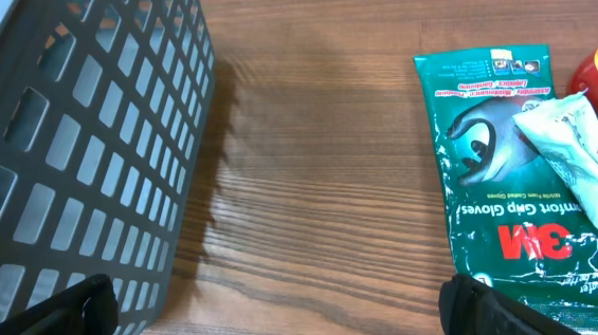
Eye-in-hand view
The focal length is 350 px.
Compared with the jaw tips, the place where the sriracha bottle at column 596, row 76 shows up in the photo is higher.
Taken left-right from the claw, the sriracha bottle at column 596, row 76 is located 297 mm right.
